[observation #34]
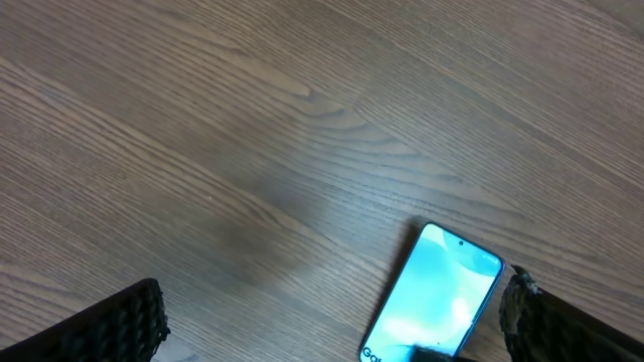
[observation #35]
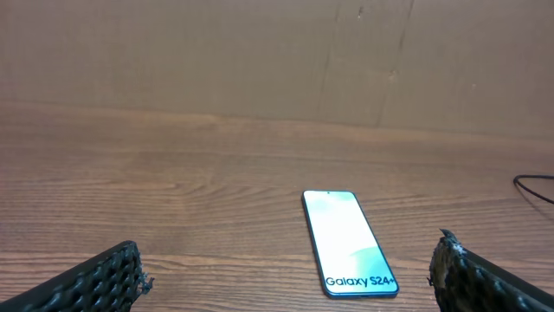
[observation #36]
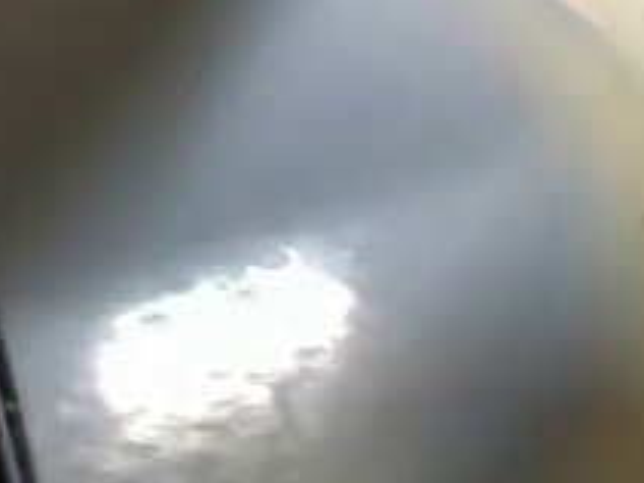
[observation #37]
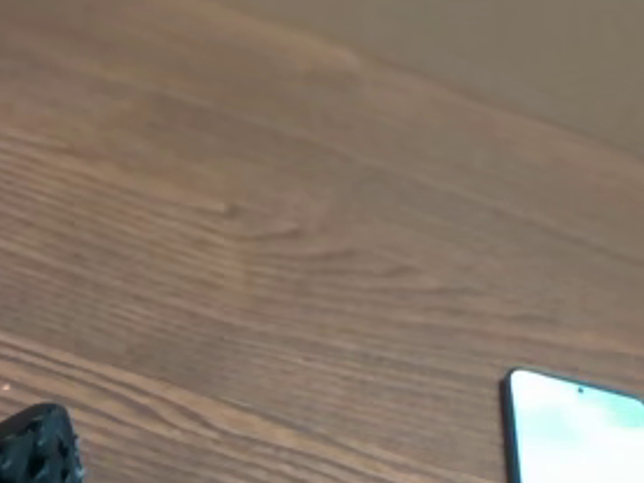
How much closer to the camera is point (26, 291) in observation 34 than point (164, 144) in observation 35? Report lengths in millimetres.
172
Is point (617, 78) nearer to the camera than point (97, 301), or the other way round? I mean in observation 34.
point (97, 301)
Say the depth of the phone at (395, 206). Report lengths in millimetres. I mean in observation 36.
72
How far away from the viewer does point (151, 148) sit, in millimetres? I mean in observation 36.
71
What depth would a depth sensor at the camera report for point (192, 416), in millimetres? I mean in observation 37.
301
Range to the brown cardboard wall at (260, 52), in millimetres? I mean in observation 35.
546
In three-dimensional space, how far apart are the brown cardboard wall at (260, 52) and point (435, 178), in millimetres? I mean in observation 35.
390
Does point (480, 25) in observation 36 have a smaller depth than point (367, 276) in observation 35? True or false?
True.
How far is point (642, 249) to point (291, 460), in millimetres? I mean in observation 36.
33
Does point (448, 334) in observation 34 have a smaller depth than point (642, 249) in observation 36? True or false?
False.
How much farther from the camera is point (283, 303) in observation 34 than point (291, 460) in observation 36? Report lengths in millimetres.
242
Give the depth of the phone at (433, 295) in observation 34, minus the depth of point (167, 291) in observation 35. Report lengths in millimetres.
78
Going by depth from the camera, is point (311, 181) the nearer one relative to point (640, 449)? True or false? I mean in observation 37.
False.
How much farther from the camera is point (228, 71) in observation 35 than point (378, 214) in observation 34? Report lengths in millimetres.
219
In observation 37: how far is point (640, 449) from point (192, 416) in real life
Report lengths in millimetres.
194
